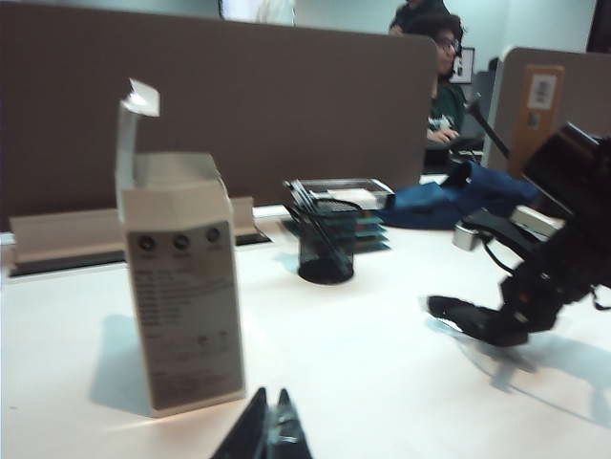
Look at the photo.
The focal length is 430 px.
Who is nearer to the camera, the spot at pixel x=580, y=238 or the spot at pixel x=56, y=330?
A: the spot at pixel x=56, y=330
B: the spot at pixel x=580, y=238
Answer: B
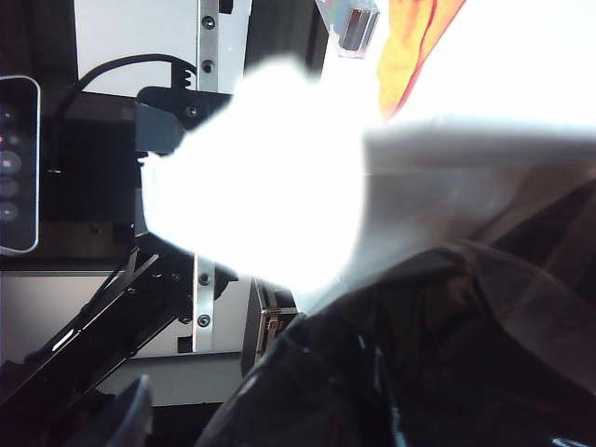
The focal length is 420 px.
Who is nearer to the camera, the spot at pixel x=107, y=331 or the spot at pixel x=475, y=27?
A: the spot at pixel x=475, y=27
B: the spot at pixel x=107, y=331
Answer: B
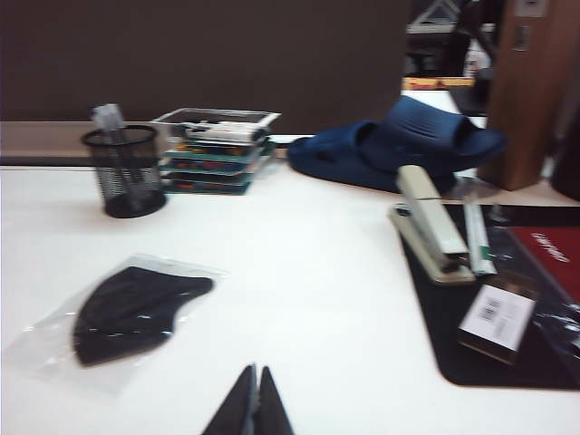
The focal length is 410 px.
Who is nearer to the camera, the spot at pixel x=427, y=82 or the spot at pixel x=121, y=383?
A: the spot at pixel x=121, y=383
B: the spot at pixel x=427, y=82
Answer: A
